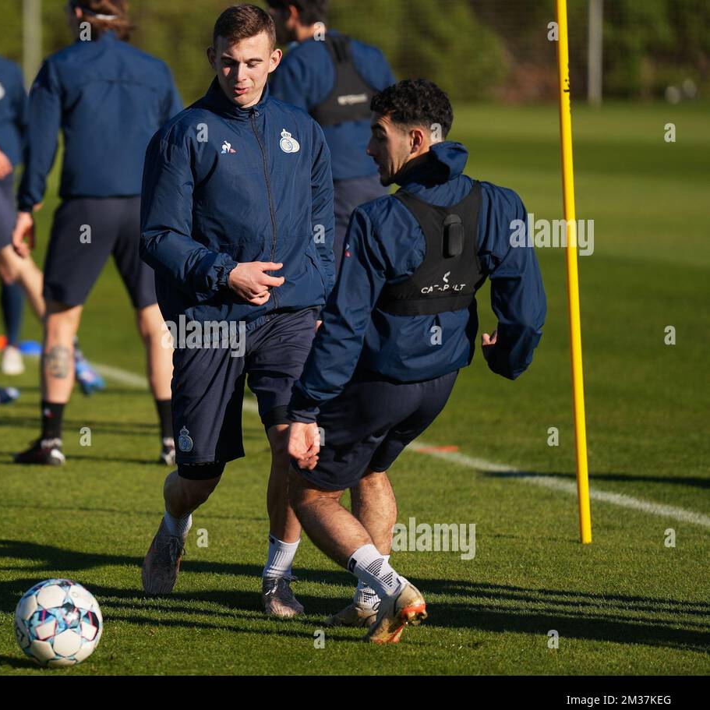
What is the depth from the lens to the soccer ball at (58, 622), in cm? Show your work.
Edge pixels: (13, 623), (103, 623)
True span parallel to the image plane ≈ 29.7 cm
Apparent span = 103 - 13 = 90 px
Focal length ≈ 2980 px
Distance = focal length · true span / apparent span = 2980 · 29.7 / 90 = 983.4 cm
